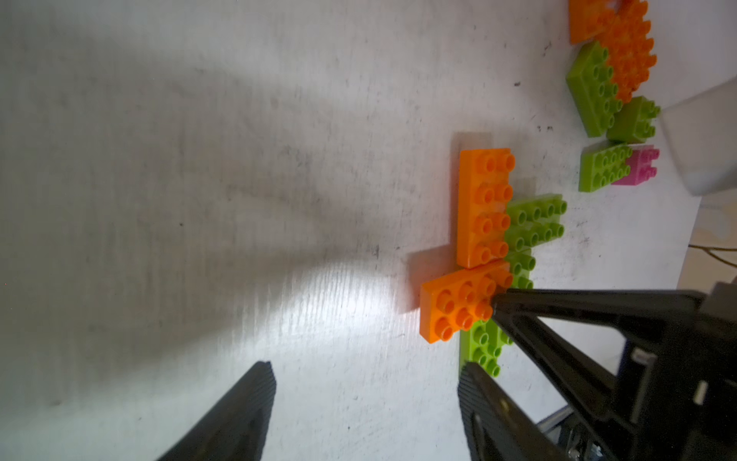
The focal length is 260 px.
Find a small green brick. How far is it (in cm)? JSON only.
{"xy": [605, 167], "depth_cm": 22.7}
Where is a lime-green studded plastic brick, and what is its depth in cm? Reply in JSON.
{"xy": [592, 88], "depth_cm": 19.4}
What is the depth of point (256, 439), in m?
0.083
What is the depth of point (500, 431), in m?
0.068
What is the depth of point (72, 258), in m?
0.084
